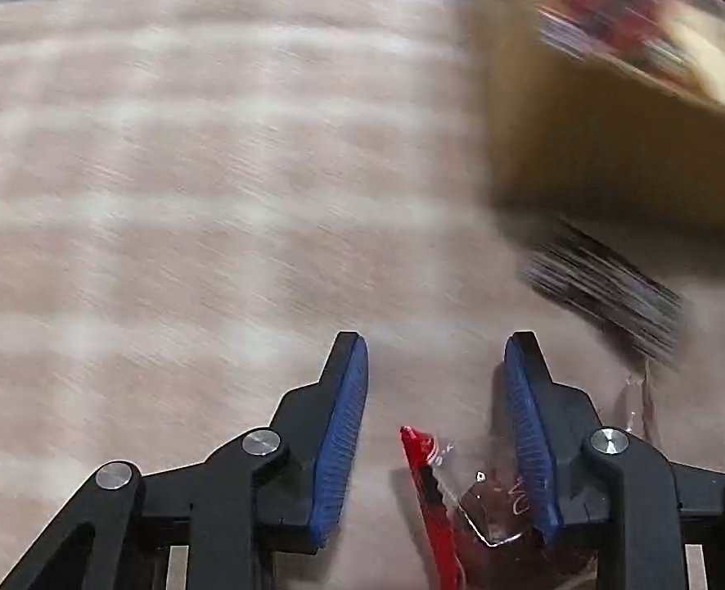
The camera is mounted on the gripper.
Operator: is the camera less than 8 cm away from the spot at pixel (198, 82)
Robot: no
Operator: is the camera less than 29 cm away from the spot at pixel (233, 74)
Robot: yes
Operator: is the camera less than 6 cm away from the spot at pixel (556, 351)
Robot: no
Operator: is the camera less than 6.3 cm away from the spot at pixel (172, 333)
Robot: no
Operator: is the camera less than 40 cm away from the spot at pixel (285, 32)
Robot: yes
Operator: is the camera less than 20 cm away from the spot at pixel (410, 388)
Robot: yes
